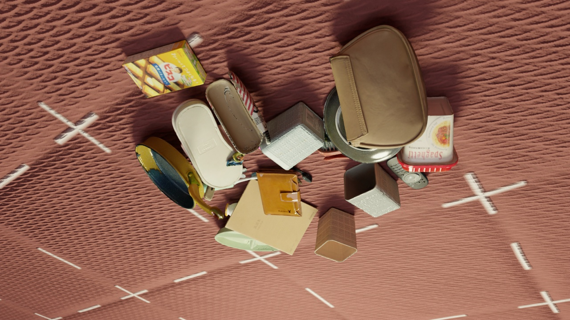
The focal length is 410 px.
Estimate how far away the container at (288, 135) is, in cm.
86.7
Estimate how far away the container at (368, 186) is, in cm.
97.7
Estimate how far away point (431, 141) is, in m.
0.756
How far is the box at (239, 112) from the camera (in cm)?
81.3
